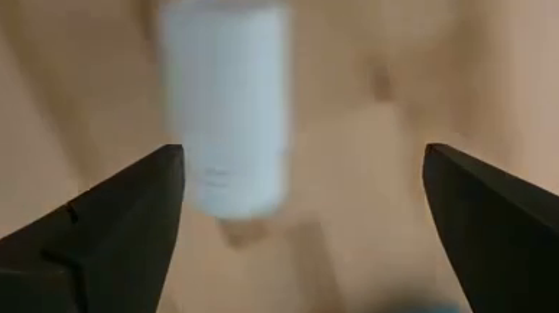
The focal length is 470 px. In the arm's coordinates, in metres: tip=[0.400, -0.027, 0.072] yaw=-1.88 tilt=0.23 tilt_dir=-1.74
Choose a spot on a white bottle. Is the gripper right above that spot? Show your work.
White bottle: at (224, 29)
Where the gripper would land: (267, 97)
Error right in the picture ~ -0.015 m
Error up in the picture ~ 0.024 m
Picture right, in the arm's axes = (cos(yaw), sin(yaw)) = (cos(-1.88), sin(-1.88)) = (-0.304, -0.953)
Picture up, in the arm's axes = (-sin(yaw), cos(yaw)) = (0.953, -0.304)
Move = error right * picture right + error up * picture up = -0.015 * (-0.304, -0.953) + 0.024 * (0.953, -0.304) = (0.027, 0.007) m
New position = tip + move = (0.400, -0.027) + (0.027, 0.007) = (0.427, -0.020) m
Distance to move = sqrt(0.027**2 + 0.007**2) = 0.028 m
Lined up (within 0.02 m)? 0.028 >= 0.02, so no
